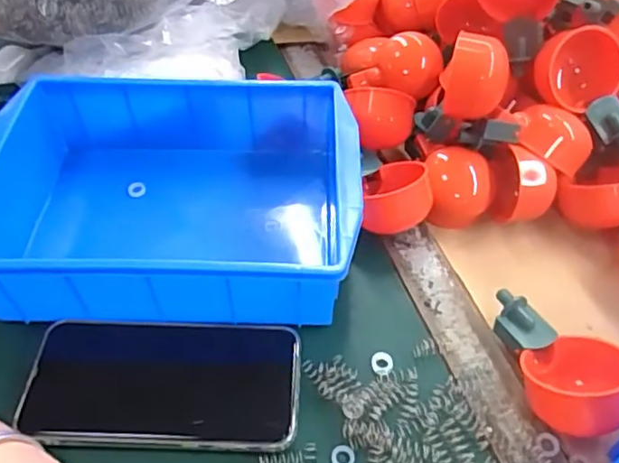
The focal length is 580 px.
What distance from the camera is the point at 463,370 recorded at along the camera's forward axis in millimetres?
376

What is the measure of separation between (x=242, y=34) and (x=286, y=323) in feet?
0.899

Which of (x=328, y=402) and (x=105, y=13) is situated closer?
(x=328, y=402)

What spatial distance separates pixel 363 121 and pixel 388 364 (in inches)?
7.54

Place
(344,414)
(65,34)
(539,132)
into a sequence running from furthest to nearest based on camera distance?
(65,34)
(539,132)
(344,414)

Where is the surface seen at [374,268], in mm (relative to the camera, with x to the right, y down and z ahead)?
(48, 27, 431)

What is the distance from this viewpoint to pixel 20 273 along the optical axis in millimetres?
339

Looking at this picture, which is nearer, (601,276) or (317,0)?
(601,276)

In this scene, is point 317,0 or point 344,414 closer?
point 344,414

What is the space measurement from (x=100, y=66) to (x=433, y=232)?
312 mm

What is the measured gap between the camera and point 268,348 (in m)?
0.414

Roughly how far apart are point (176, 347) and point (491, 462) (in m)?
0.217

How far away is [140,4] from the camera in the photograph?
480mm

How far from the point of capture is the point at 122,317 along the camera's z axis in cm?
38.1

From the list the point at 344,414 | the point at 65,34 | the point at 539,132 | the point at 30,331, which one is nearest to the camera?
the point at 344,414

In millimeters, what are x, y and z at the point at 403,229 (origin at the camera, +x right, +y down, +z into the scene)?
(69, -2, 424)

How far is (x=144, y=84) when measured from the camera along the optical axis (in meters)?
0.431

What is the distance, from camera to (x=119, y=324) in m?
0.386

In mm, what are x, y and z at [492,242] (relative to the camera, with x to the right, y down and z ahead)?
(146, 8, 459)

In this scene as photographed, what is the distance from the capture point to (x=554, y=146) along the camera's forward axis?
43.8 centimetres

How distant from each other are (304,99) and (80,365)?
0.837 feet

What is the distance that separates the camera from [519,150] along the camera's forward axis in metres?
0.434

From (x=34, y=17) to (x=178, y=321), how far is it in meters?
0.279
